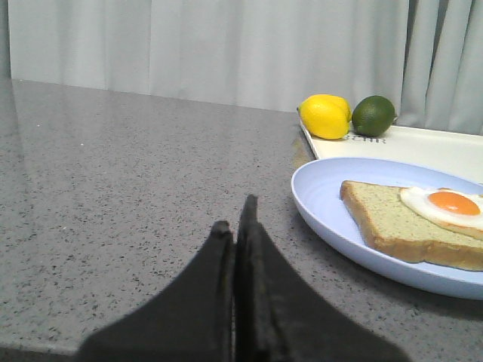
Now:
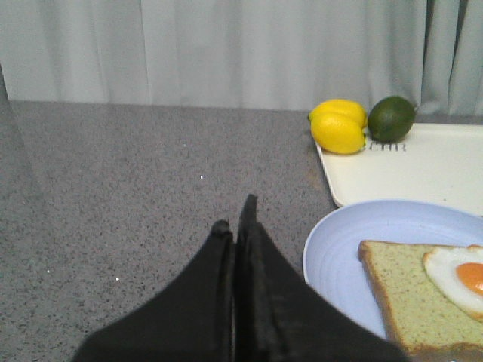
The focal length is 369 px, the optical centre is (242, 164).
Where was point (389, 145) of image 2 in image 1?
[370, 139]
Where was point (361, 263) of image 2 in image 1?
[342, 201]
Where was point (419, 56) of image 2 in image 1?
[399, 67]
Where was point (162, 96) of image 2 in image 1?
[161, 87]
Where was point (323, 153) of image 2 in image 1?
[311, 136]
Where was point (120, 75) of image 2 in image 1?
[123, 64]
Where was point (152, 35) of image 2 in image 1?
[158, 28]
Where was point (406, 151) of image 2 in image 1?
[385, 143]
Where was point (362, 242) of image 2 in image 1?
[344, 181]
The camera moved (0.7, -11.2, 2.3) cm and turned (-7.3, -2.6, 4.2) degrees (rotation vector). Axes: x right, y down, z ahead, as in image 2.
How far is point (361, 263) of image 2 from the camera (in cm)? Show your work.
Match in image 1: (342, 201)
Lens distortion: small
With the camera's turn undone = (342, 201) rotated by (7.3, 2.6, -4.2) degrees = (361, 146)
Parallax in y = 146 - 263 = -117 px
Pixels from centre = 146 - 164 = -18 px
Depth = (focal length × move down - pixels from centre × move ahead) / parallax = (369 × (-11.2) - (-18) × 2.3) / (-117) = (-4132.8 - (-41.4)) / (-117) = -4091.4 / (-117) = 35.0 cm
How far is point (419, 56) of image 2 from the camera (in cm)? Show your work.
Match in image 1: (399, 67)
Lens distortion: small
With the camera's turn undone = (399, 67) rotated by (7.3, 2.6, -4.2) degrees = (417, -1)
Parallax in y = -1 - 56 = -57 px
Pixels from centre = -1 - 164 = -165 px
Depth = (focal length × move down - pixels from centre × move ahead) / parallax = (369 × (-11.2) - (-165) × 2.3) / (-57) = (-4132.8 - (-379.5)) / (-57) = -3753.3 / (-57) = 65.8 cm
